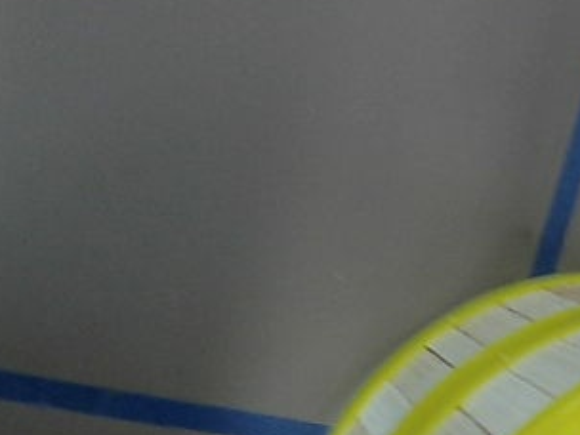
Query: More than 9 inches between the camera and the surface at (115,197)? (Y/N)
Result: Y
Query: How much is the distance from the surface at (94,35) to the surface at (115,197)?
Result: I'd say 2.1 inches.
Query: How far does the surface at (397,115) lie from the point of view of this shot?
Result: Estimated at 12.5 inches.
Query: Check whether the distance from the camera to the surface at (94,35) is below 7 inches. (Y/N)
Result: N
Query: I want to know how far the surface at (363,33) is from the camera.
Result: 12.4 inches.
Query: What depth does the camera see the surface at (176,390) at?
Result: 12.4 inches from the camera.
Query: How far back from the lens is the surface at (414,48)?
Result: 12.5 inches or so.
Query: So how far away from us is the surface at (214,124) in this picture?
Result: Approximately 12.2 inches.
